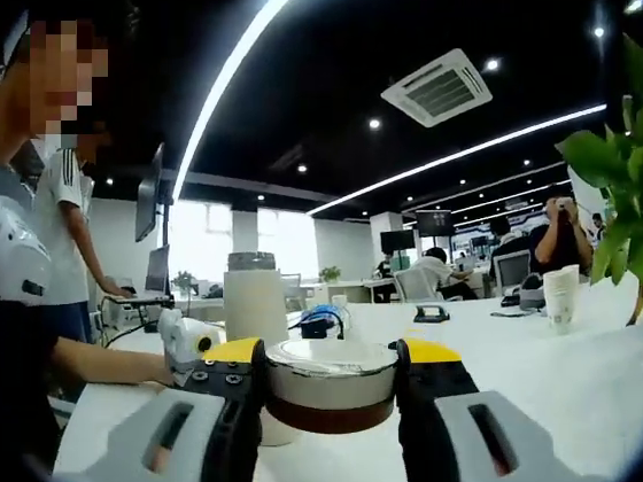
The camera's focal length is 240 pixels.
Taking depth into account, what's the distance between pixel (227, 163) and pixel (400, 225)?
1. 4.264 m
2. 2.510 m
1
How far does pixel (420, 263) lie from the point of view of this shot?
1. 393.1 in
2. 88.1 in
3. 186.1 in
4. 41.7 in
2
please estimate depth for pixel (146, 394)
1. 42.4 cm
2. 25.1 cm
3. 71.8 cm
2
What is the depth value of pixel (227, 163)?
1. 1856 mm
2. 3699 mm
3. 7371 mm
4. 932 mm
2
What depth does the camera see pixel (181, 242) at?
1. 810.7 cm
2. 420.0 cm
2
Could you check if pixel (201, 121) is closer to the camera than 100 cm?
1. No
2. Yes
1
